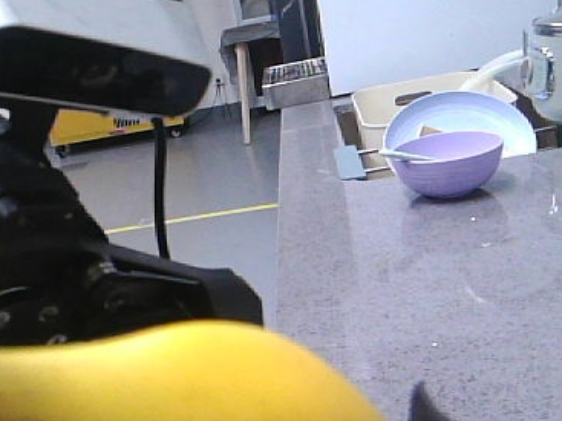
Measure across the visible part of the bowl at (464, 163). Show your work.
Actual span ~ 12.2 cm
Opposite edges: (389, 165), (498, 165)
Span in pixels = 498 - 389 = 109 px
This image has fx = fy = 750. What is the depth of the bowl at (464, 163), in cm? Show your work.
Depth = focal length * actual span / span in pixels = 750 * 12.2 / 109 = 83.9 cm
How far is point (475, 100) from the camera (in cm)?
114.2
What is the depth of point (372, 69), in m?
1.608
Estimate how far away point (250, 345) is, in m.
0.083
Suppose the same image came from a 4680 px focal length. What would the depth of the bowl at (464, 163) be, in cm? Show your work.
Depth = focal length * actual span / span in pixels = 4680 * 12.2 / 109 = 523.8 cm
